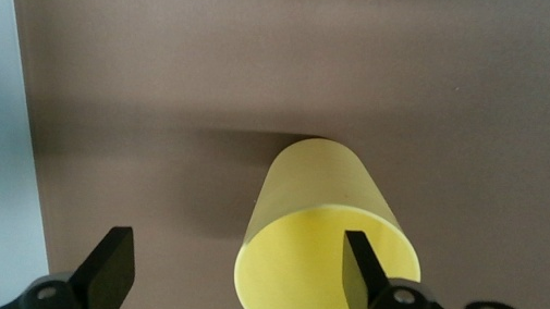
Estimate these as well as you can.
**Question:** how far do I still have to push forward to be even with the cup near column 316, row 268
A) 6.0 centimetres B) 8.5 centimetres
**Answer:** A) 6.0 centimetres

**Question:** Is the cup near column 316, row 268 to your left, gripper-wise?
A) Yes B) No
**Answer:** B) No

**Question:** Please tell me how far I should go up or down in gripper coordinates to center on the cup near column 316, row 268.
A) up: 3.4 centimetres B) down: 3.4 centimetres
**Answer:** B) down: 3.4 centimetres

